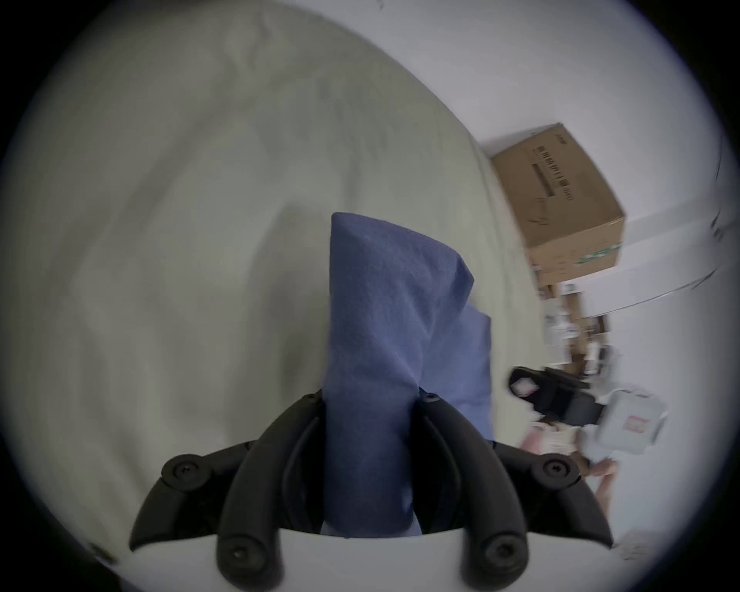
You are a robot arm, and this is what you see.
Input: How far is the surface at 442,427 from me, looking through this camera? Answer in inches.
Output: 2.7 inches
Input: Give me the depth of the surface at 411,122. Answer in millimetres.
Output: 318 millimetres
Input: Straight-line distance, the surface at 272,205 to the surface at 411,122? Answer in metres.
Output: 0.354 metres
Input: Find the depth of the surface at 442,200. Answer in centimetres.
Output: 29.2 centimetres
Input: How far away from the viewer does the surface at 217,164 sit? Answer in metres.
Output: 0.103 metres
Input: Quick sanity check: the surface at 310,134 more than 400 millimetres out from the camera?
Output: no
